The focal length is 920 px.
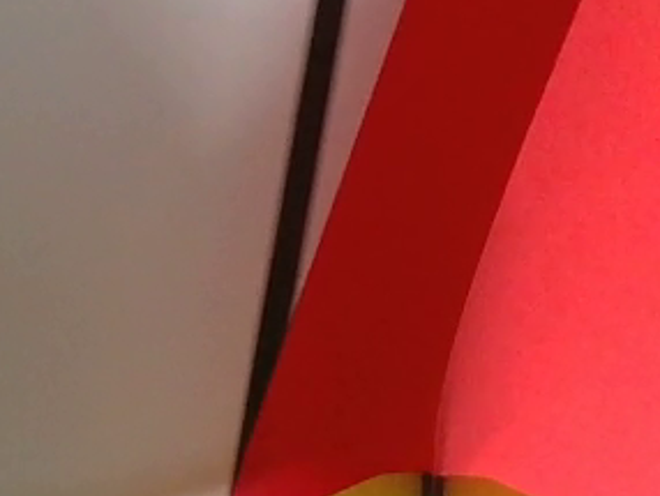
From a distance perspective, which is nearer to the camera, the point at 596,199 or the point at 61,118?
the point at 61,118

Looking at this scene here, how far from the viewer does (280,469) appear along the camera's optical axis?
0.337 ft

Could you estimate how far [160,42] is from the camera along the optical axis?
0.276 feet

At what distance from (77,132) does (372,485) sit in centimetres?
4.3

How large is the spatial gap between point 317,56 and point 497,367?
0.041 m

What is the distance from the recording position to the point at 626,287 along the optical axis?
0.365ft

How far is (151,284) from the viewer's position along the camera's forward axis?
0.300ft

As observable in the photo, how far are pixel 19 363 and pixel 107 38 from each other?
0.101 ft

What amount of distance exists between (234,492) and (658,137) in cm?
6.4

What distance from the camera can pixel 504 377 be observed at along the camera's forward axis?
4.18 inches

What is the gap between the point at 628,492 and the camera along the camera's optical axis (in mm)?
127

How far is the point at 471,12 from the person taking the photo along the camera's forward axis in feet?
0.314

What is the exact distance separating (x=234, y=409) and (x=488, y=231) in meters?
0.033

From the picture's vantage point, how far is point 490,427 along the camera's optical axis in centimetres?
10.8

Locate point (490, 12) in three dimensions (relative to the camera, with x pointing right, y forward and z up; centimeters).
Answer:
(1.7, 9.5, 2.5)

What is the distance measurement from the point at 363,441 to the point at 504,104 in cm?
4.0

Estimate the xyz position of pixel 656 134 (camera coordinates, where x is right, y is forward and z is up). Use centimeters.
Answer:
(3.9, 10.5, 1.3)

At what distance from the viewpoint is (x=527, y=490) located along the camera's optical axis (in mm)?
114

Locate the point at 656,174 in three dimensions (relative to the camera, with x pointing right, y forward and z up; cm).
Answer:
(4.0, 10.7, 0.9)

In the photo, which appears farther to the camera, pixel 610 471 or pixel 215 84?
pixel 610 471

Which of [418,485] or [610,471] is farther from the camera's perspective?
[610,471]
